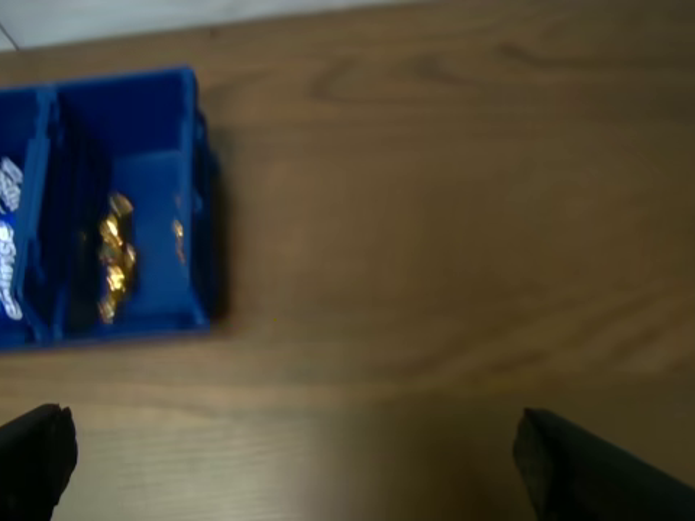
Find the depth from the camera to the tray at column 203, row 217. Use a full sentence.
The camera is separated from the tray at column 203, row 217 by 11.4 inches.

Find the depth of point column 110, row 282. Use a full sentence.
The camera is separated from point column 110, row 282 by 12.5 inches.

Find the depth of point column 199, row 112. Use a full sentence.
The camera is separated from point column 199, row 112 by 11.9 inches.

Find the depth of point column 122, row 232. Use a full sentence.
The camera is separated from point column 122, row 232 by 13.2 inches.

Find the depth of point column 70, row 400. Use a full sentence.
The camera is separated from point column 70, row 400 by 11.7 inches.

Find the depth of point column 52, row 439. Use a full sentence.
The camera is separated from point column 52, row 439 by 3.3 inches.

